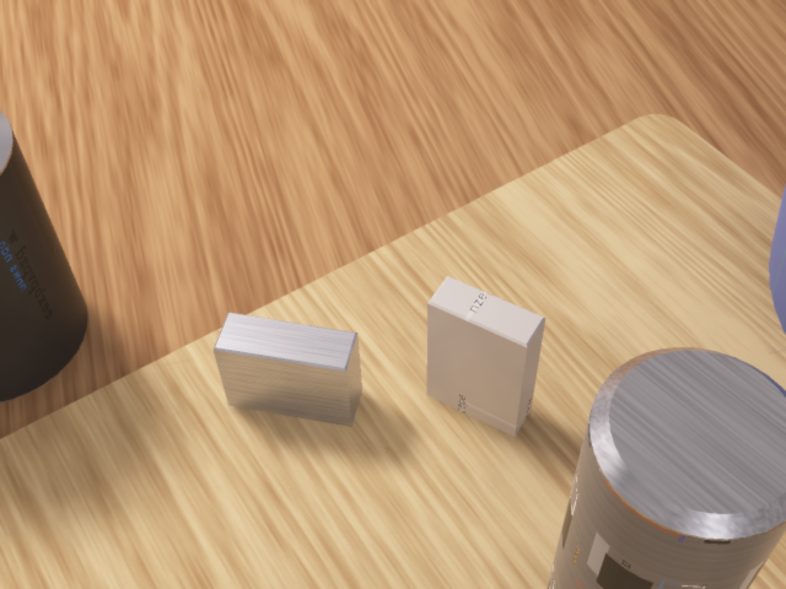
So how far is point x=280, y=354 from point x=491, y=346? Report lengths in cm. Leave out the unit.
8
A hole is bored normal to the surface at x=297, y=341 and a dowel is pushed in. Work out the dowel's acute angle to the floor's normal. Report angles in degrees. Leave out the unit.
0
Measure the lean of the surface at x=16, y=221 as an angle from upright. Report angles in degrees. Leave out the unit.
0
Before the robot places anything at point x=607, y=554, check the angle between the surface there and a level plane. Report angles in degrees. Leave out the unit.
90
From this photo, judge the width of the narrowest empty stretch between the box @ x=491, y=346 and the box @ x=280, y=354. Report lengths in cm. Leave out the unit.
3
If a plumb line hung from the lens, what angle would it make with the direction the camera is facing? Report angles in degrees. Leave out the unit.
39
